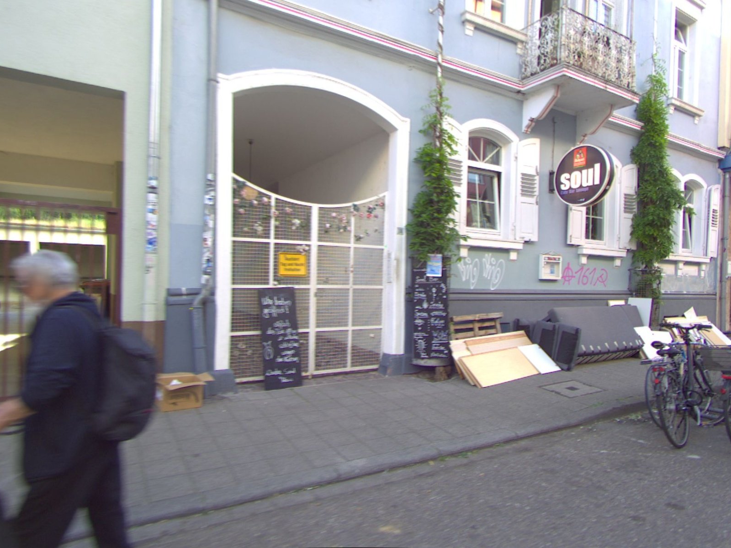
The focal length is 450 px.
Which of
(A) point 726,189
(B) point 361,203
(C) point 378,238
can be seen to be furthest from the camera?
(A) point 726,189

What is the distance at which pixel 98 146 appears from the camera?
8.08 meters

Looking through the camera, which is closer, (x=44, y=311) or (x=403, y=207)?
(x=44, y=311)

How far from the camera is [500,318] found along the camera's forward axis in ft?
25.0

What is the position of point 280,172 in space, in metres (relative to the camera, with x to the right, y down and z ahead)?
(-2.03, -2.32, 10.76)

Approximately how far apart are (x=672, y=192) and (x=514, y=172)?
3.87 m

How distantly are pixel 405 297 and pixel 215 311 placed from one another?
2.71 meters

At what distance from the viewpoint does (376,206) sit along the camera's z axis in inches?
279

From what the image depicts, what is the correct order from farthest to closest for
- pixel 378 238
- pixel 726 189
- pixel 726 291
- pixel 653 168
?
1. pixel 726 291
2. pixel 726 189
3. pixel 653 168
4. pixel 378 238

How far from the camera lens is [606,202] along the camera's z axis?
9463 millimetres

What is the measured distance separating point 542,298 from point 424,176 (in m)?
3.34

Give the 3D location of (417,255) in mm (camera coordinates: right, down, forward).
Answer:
(781, -256, 6706)

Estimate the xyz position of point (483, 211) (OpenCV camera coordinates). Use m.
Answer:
(2.47, -1.26, 9.43)

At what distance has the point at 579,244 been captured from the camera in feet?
28.4

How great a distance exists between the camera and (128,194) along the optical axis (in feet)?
15.6

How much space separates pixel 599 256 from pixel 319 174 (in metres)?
5.87

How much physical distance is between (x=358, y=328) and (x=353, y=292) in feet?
2.13

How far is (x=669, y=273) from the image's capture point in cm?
1054

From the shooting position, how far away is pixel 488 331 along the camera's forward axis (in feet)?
23.5

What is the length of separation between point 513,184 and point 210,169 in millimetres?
5108

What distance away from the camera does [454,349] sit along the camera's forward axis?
250 inches

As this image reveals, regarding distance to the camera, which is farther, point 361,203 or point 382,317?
point 361,203

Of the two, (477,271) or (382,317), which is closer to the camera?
(382,317)
